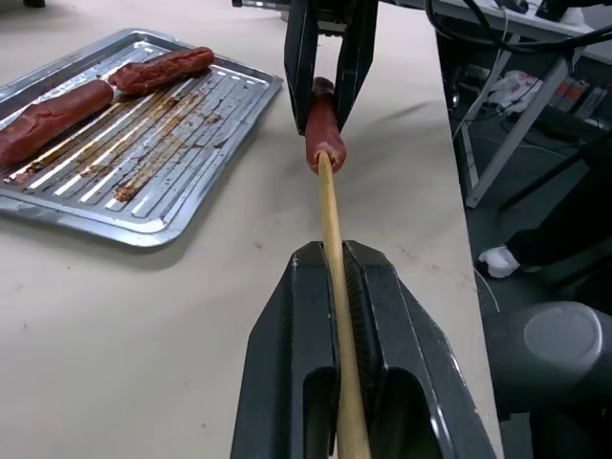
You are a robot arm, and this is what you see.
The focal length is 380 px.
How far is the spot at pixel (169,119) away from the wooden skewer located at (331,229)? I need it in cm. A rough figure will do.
approx 17 cm
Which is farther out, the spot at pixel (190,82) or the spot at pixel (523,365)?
Farther: the spot at pixel (523,365)
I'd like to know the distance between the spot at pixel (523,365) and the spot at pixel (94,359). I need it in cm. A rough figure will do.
It's about 34 cm.
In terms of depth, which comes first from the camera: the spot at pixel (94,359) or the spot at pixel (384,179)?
The spot at pixel (94,359).
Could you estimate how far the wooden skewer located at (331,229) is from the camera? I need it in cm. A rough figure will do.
About 11 cm from the camera.
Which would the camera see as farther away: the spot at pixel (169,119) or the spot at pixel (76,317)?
The spot at pixel (169,119) is the more distant one.
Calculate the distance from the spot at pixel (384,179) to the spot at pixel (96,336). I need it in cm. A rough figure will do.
Estimated: 18 cm.
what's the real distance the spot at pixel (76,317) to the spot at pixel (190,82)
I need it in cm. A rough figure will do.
~20 cm
